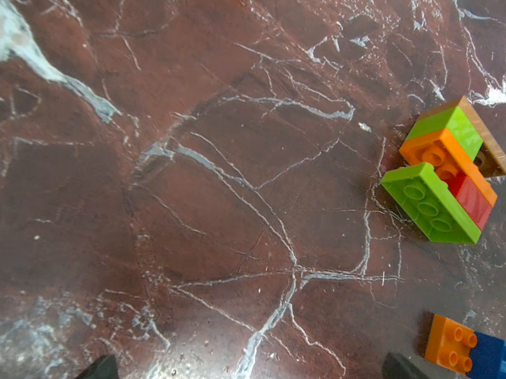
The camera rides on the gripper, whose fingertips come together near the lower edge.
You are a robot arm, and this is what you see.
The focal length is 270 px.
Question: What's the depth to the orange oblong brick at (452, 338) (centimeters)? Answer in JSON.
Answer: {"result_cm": 19.4}

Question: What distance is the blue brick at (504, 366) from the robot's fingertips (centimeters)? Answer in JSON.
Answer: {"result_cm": 20.4}

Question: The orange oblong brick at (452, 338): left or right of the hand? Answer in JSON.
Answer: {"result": "right"}

